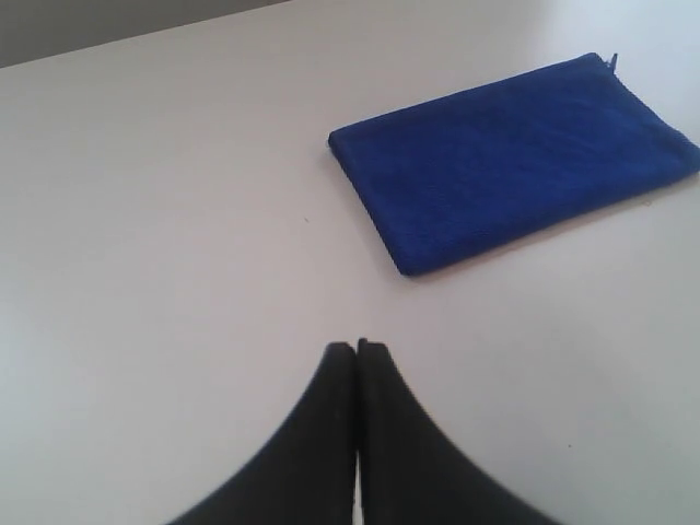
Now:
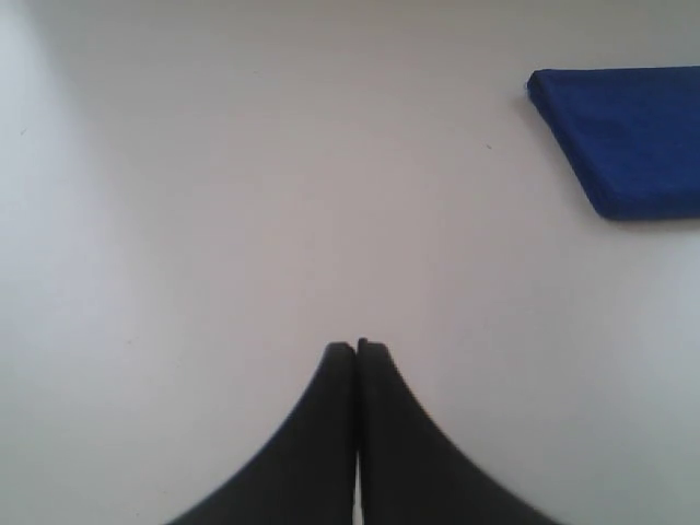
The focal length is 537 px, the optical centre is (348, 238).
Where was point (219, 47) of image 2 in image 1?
[23, 147]
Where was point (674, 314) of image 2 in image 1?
[459, 358]
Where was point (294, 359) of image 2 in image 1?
[184, 501]
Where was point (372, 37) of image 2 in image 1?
[179, 100]
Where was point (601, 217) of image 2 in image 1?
[402, 275]
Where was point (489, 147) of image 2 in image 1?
[307, 219]
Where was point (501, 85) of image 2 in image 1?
[307, 140]
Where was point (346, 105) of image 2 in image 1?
[171, 198]
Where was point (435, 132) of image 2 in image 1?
[259, 213]
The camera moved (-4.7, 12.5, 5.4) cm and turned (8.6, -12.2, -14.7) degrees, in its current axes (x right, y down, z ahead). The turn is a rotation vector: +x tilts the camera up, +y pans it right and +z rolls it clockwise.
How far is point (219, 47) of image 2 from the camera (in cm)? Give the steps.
In image 1: (23, 147)
Lens distortion: small
Without the rotation = (23, 147) rotated by (-8.6, 12.2, 14.7) degrees = (187, 176)
Disparity in y = 176 - 47 = 129 px
Pixels from centre = 176 - 238 = -62 px
Depth = (focal length · move down - pixels from centre · move ahead) / disparity = (537 · 12.5 - (-62) · 5.4) / 129 = (6712.5 - (-334.8)) / 129 = 7047.3 / 129 = 54.6 cm
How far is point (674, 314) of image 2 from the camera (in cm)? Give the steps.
In image 1: (459, 358)
Lens distortion: small
Without the rotation = (459, 358) rotated by (-8.6, 12.2, 14.7) degrees = (543, 500)
Disparity in y = 500 - 314 = 186 px
Pixels from centre = 500 - 238 = 262 px
Depth = (focal length · move down - pixels from centre · move ahead) / disparity = (537 · 12.5 - 262 · 5.4) / 186 = (6712.5 - 1414.8) / 186 = 5297.7 / 186 = 28.5 cm
